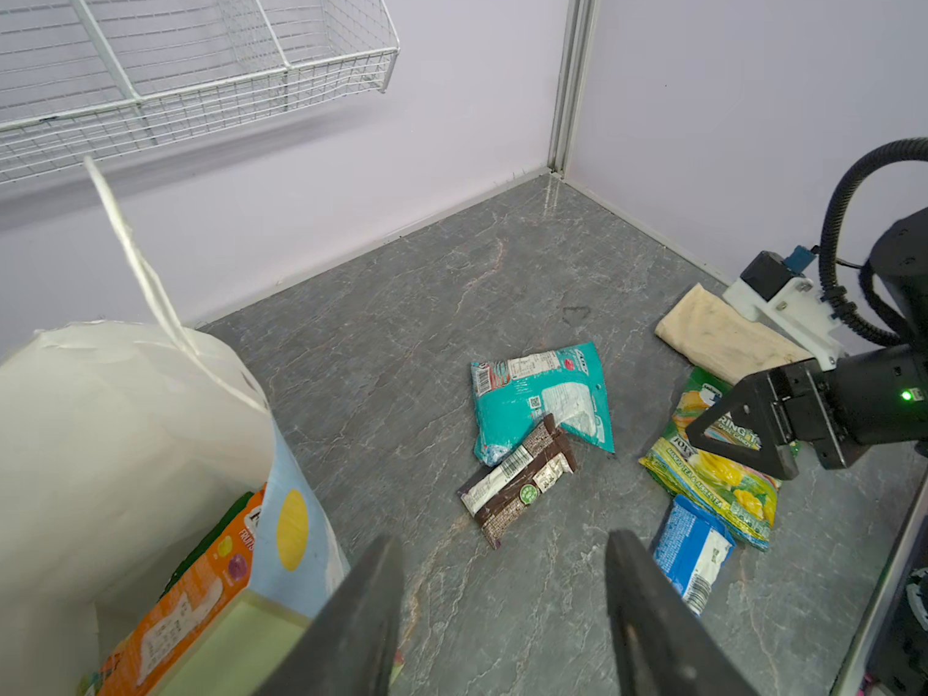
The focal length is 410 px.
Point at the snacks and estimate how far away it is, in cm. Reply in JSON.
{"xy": [537, 393], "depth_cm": 45.9}
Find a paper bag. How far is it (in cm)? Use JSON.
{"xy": [62, 458], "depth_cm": 24.2}
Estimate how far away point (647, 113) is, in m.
0.718
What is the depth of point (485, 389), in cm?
47.7
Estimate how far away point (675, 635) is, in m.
0.064
